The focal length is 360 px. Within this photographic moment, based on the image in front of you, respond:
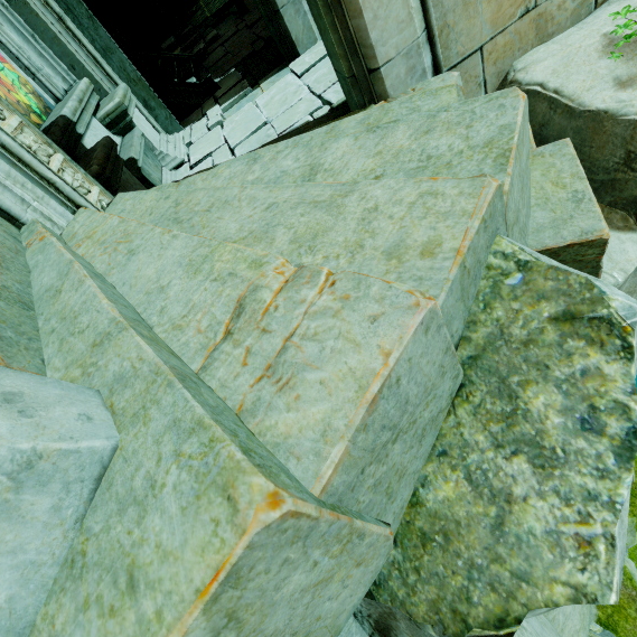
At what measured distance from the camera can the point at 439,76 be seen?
3138 mm

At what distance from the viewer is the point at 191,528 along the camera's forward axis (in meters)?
0.72

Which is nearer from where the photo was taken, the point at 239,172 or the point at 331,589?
the point at 331,589

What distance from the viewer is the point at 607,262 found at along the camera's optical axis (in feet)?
9.27

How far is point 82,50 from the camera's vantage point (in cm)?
587

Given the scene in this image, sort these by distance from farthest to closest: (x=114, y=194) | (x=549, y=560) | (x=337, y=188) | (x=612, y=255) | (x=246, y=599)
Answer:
(x=114, y=194) > (x=612, y=255) > (x=337, y=188) > (x=549, y=560) > (x=246, y=599)

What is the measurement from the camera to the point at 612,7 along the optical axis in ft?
10.7

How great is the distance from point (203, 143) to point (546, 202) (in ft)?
18.3

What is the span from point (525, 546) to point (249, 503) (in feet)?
3.42

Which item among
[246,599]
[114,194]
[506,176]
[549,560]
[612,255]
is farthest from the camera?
[114,194]

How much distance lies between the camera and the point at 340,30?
3.05m

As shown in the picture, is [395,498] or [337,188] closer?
[395,498]

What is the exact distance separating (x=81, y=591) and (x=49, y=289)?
64.7 inches

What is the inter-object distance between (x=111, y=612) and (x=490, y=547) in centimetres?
117

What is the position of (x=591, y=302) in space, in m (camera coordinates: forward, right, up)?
(1.31, 0.98, 0.05)

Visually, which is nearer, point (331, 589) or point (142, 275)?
point (331, 589)

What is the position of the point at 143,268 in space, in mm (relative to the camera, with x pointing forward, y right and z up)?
(2081, -1024, 293)

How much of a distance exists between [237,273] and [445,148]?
1266mm

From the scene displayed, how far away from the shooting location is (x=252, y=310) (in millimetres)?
1390

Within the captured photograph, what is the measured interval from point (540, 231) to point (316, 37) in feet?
20.0

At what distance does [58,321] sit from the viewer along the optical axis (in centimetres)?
161

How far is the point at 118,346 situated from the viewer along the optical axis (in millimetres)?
1247

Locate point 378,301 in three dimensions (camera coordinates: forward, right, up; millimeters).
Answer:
(1125, 187, 51)
